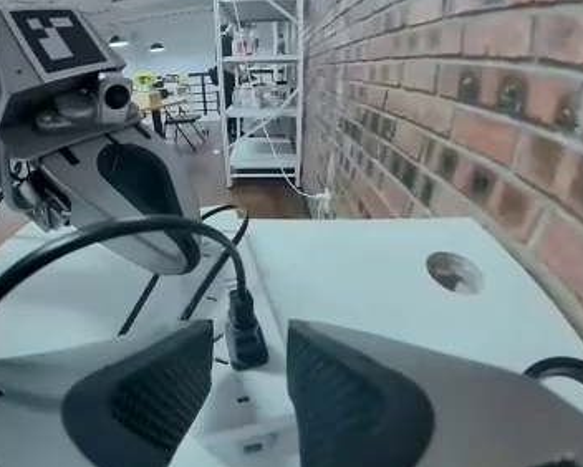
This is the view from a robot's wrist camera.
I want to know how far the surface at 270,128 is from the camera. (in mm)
approx. 2674 millimetres
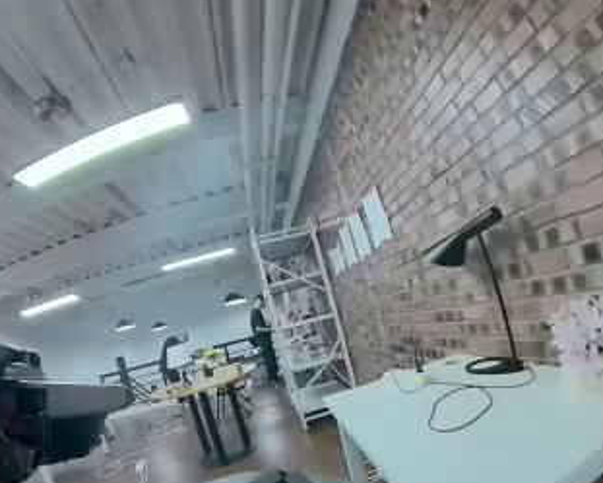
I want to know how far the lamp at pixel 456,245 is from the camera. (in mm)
approx. 884 millimetres
